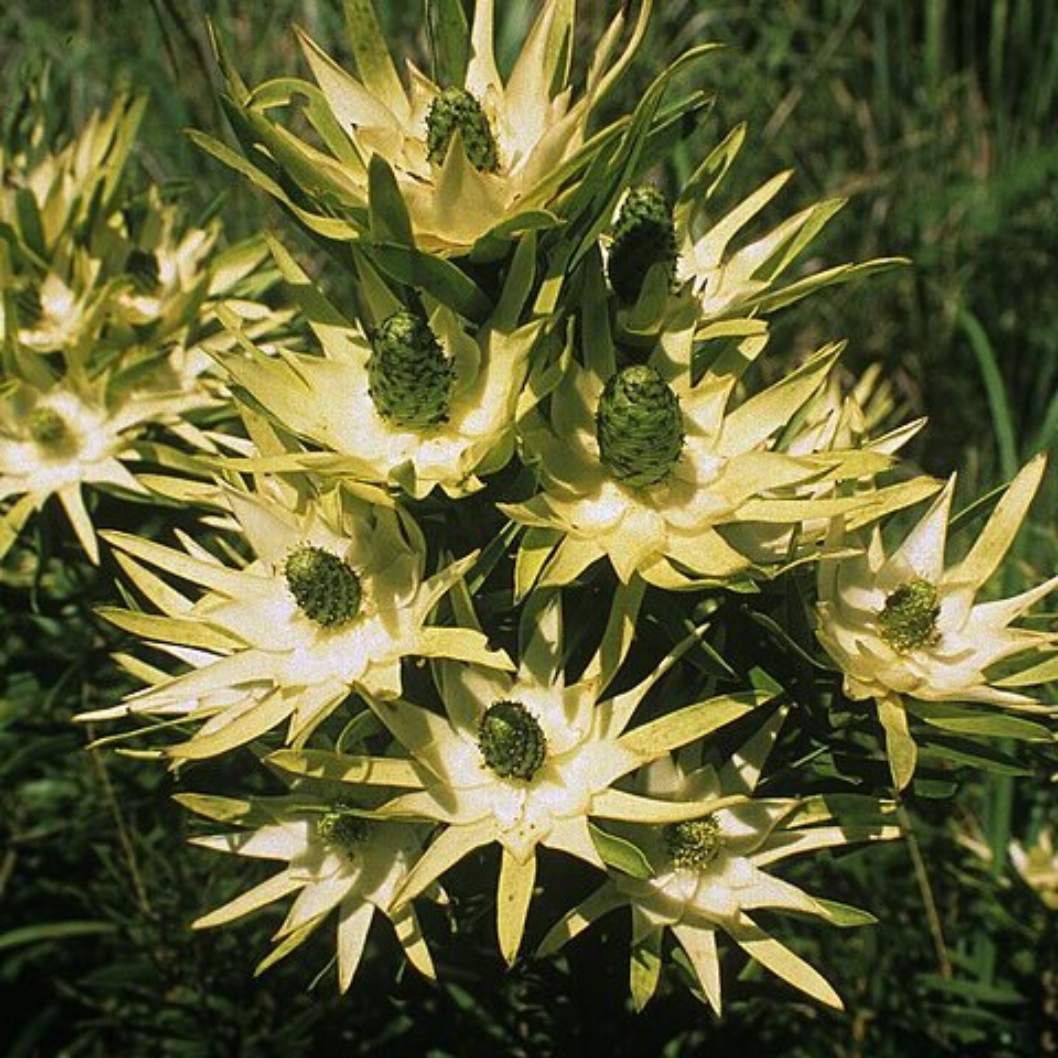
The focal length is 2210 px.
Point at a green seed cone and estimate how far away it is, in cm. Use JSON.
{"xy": [638, 426], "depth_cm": 50.5}
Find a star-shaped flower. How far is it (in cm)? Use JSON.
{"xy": [527, 759], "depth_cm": 51.5}
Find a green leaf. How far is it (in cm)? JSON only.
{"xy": [347, 768], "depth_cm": 49.5}
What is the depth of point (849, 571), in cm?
54.3
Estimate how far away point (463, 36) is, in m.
0.535
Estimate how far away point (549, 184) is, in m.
0.498
